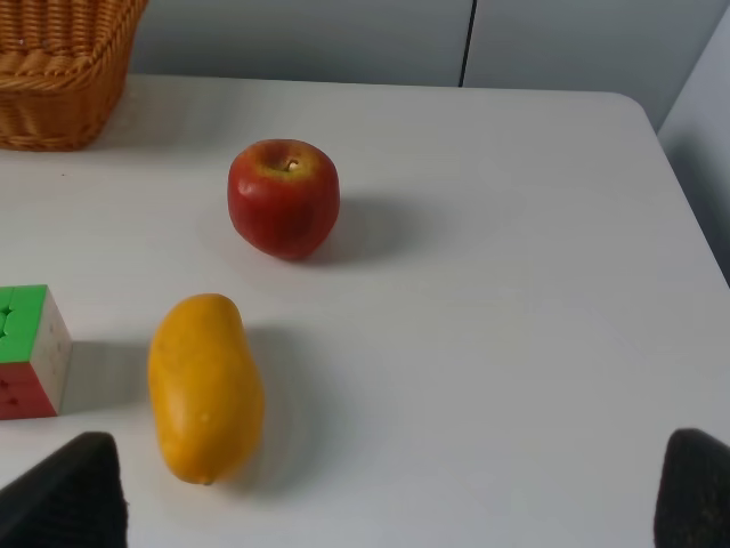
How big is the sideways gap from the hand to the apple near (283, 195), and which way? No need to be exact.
5 centimetres to the left
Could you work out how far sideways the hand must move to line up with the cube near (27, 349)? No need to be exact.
17 centimetres to the left
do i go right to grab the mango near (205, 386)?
no
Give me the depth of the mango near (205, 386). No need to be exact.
36 centimetres
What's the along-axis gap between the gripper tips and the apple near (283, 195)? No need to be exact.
34 centimetres
